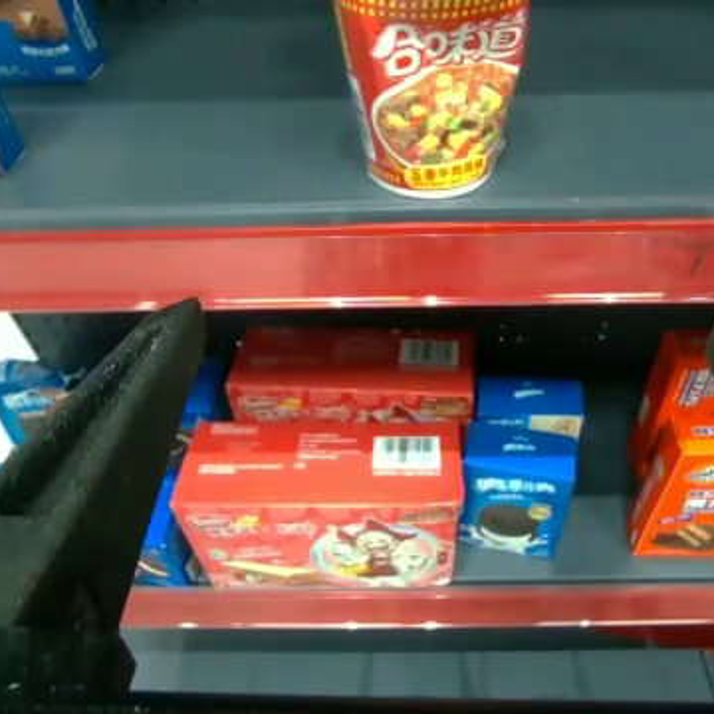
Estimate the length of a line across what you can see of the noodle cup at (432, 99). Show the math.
Real size: about 7.2 cm
Edges: (356, 99), (510, 99)
Size in pixels = 510 - 356 = 154 px
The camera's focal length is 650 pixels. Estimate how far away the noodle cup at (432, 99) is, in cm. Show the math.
Depth = focal length * real size / size in pixels = 650 * 7.2 / 154 = 30.4 cm
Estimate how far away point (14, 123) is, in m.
0.395
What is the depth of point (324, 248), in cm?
31.6
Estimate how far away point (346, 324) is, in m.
0.692
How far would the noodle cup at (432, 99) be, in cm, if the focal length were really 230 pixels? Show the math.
Depth = focal length * real size / size in pixels = 230 * 7.2 / 154 = 10.8 cm
